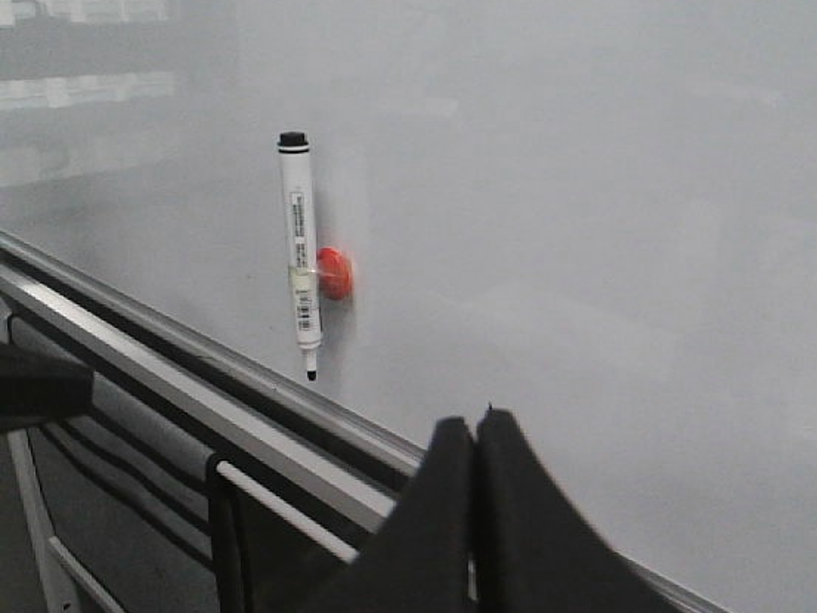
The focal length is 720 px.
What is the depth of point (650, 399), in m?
0.288
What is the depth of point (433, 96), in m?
0.319
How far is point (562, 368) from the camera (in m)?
0.312
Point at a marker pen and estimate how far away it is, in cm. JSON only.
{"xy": [293, 145], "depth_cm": 35.5}
